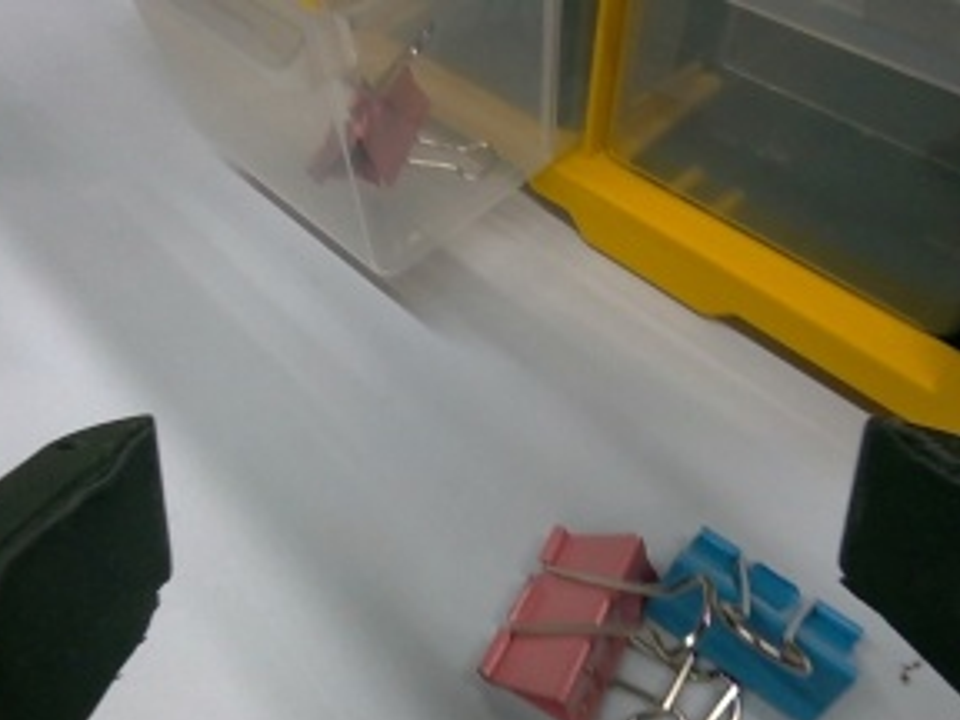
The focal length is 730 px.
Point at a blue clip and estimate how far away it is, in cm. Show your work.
Location: (778, 641)
Edge pixels: (729, 671), (789, 583)
Size in pixels = √((789 − 729)² + (671 − 583)²) = 107 px
Actual size ≈ 2.4 cm
Depth = focal length × actual size / size in pixels = 730 × 2.4 / 107 = 16.4 cm
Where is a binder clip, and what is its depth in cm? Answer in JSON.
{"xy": [388, 121], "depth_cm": 16.9}
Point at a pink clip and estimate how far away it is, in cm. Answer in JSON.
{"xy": [548, 668], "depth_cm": 15.4}
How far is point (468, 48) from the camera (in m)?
0.172
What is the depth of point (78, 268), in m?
0.257
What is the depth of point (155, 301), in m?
0.246
